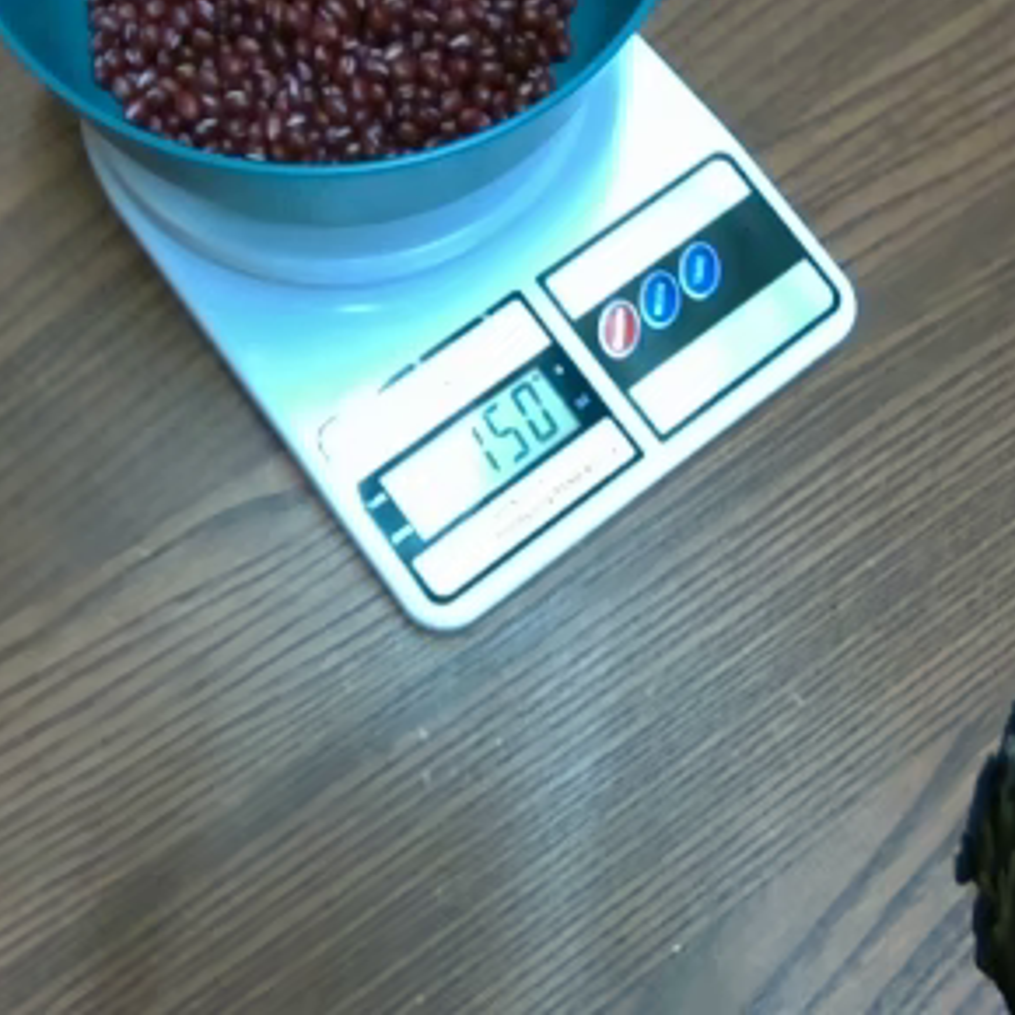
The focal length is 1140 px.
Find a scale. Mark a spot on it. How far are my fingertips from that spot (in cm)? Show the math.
Where the fingertips would meet: pixel (432, 791), depth: about 9.5 cm
Scale: pixel (495, 351), depth: about 30.3 cm
Forward = object depth - fingertip depth = 30.3 - 9.5 = 20.8 cm
Right of the fingertips: about 1.5 cm
Down from the fingertips: about -4.4 cm
Straight-line distance = sqrt(forward^2 + right^2 + down^2) = sqrt(20.8^2 + 1.5^2 + (-4.4)^2) = 21.3 cm
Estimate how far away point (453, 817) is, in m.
0.285
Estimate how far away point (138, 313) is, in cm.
32.6
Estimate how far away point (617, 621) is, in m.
0.301
